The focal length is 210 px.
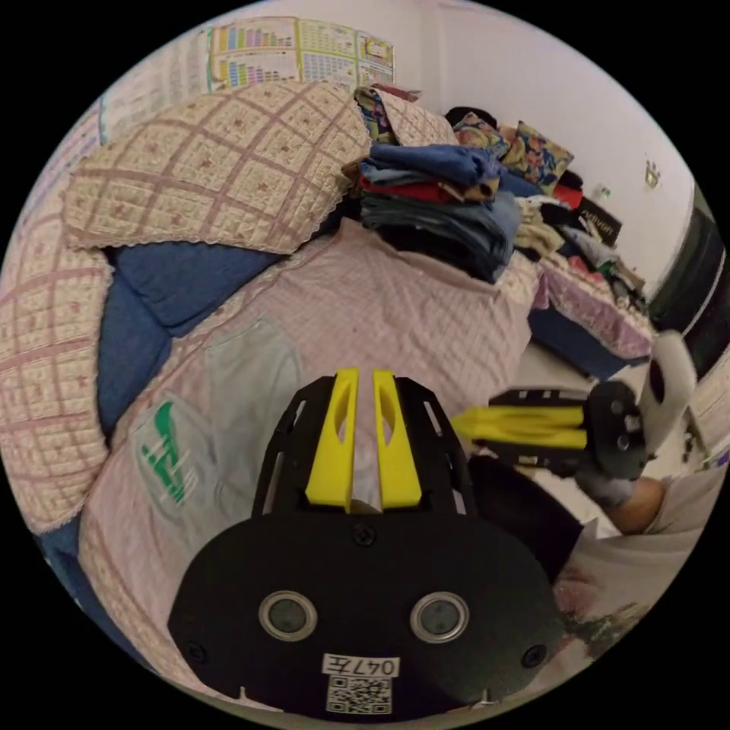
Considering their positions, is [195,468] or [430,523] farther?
[195,468]

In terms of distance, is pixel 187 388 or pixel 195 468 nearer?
pixel 195 468

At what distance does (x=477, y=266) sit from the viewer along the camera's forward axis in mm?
596

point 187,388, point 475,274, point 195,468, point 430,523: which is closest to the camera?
point 430,523

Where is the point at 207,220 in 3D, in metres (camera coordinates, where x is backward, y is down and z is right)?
(-0.418, -0.438, -0.466)

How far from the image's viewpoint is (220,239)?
469 millimetres

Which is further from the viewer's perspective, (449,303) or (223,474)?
(449,303)

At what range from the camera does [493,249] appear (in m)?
0.501

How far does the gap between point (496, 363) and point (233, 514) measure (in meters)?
0.729

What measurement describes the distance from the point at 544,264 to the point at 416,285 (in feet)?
3.269

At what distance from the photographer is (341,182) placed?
667 mm

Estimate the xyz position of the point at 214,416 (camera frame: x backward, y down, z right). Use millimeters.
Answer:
(-434, 108, -376)

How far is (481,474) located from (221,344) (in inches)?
29.45

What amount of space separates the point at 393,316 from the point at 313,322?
22.0cm

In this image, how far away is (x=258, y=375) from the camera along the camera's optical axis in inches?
19.23

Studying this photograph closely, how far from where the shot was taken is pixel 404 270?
2.228 feet

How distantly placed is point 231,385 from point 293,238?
1.837 feet

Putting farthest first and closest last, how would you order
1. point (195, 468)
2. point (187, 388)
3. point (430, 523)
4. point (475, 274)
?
point (475, 274) > point (187, 388) > point (195, 468) > point (430, 523)

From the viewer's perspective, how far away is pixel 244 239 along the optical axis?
52.6 cm

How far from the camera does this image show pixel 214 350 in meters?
0.521

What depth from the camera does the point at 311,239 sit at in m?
0.754

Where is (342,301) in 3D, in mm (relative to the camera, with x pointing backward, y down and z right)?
(-602, -206, -75)

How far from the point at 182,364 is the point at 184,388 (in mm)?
91
